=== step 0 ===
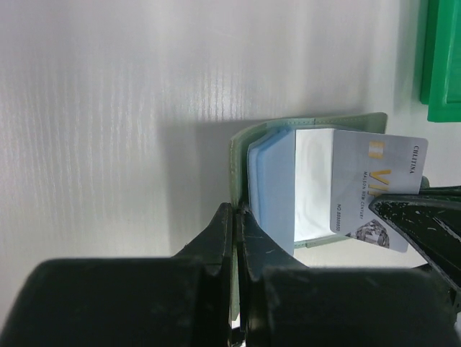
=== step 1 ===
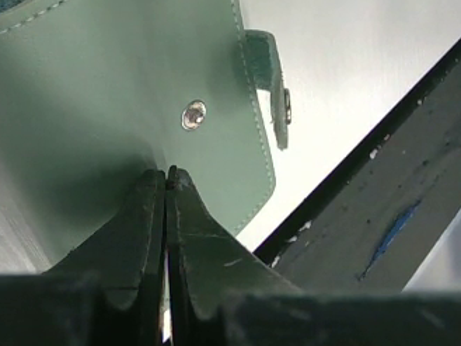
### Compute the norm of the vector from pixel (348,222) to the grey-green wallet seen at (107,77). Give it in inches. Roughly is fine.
Between pixel (348,222) and the grey-green wallet seen at (107,77), the distance is 7 inches.

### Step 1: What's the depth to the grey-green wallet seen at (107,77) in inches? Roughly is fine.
Relative to the camera, the grey-green wallet seen at (107,77) sits at a depth of 5 inches.

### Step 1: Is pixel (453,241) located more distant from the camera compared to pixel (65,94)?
Yes

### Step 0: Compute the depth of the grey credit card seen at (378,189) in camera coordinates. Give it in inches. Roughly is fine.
From where the picture was taken, the grey credit card seen at (378,189) is about 7 inches away.

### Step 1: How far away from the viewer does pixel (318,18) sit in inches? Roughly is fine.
The scene depth at pixel (318,18) is 8 inches.

